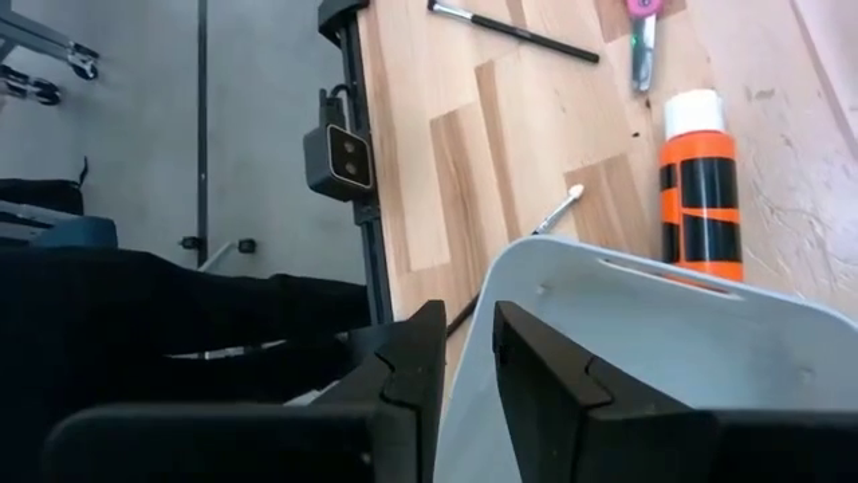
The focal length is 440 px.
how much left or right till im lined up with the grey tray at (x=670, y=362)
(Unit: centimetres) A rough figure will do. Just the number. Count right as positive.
+12

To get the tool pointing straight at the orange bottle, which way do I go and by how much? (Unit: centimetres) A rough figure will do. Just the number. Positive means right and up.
+12, +1

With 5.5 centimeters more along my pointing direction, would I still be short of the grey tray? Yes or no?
yes

